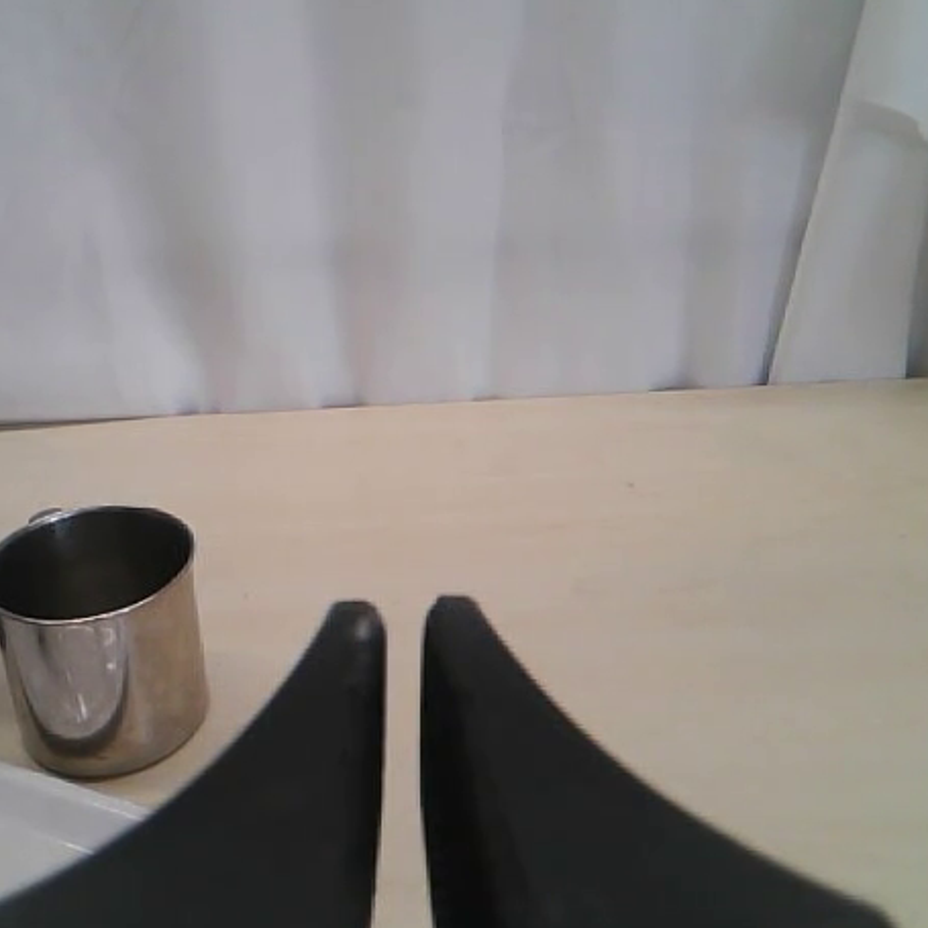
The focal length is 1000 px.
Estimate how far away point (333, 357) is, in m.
0.71
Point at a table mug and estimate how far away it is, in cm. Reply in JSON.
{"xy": [96, 639], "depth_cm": 37.1}
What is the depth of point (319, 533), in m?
0.57
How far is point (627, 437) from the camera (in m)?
0.68
